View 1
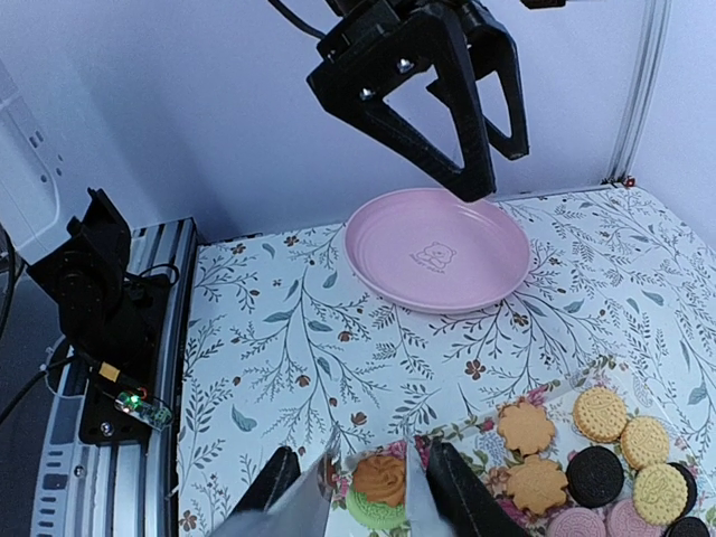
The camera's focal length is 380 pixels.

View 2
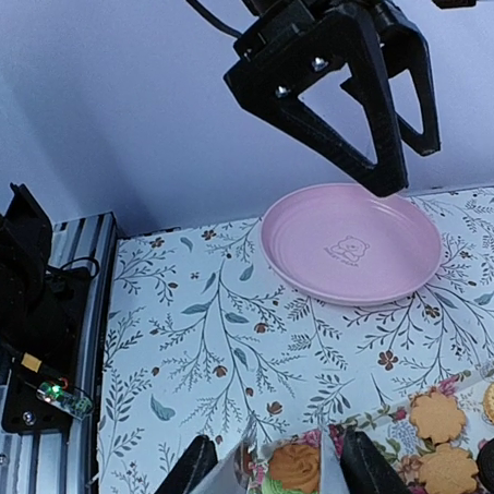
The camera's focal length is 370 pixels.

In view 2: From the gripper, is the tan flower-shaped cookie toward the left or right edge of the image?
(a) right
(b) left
(a)
